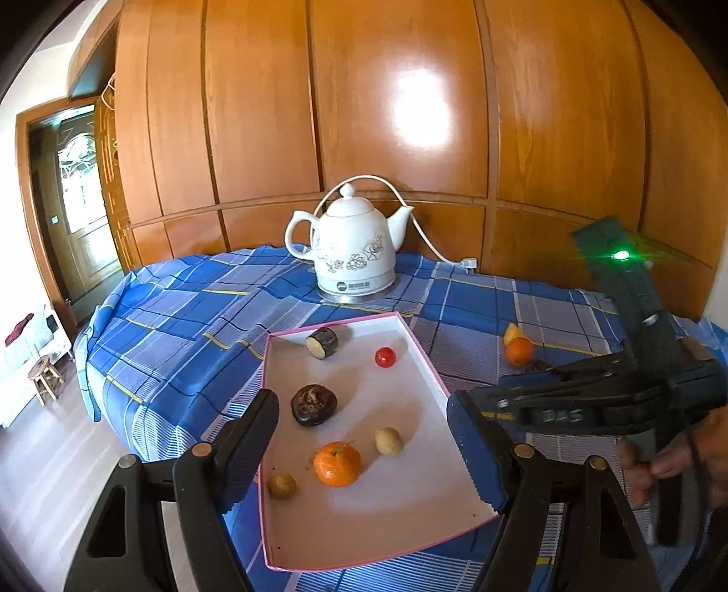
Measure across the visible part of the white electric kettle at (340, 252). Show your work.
Physical span ≈ 18.7 cm
Opposite edges: (324, 295), (362, 197)
Span in pixels = √((362 − 324)² + (295 − 197)²) = 105 px
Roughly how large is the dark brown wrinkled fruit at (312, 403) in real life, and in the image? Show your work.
Physical span ≈ 4.2 cm
Opposite edges: (304, 386), (322, 422)
Span in pixels = √((322 − 304)² + (422 − 386)²) = 40 px
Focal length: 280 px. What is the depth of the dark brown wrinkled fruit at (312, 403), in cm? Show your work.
Distance from the camera = focal length × physical span ÷ span in pixels = 280 × 4.2 ÷ 40 = 29.4 cm
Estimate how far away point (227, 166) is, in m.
0.656
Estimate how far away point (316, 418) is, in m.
0.265
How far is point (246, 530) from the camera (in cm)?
17.5
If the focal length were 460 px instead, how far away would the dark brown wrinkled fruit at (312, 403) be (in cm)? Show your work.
Distance from the camera = focal length × physical span ÷ span in pixels = 460 × 4.2 ÷ 40 = 48.3 cm
